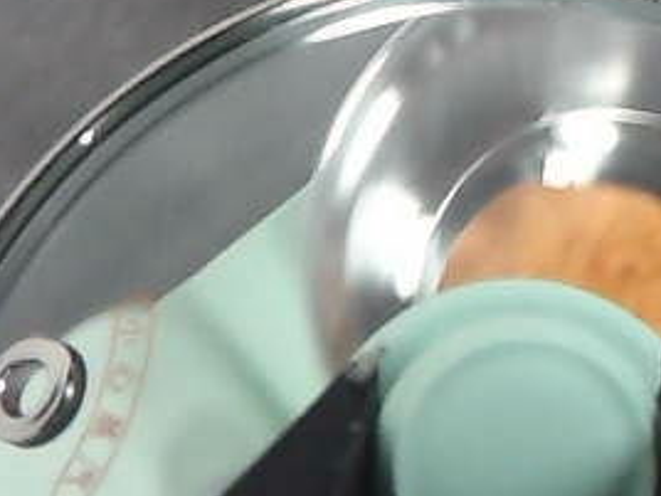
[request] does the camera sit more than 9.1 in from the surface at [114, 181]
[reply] no
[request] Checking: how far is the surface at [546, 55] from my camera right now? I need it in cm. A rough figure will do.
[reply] ~17 cm
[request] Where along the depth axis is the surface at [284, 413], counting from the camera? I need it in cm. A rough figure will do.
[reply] ~17 cm
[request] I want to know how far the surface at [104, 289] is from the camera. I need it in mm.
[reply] ~164 mm
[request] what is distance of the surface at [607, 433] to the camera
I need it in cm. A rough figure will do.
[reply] ~11 cm
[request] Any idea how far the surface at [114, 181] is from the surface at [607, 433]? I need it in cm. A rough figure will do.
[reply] ~8 cm
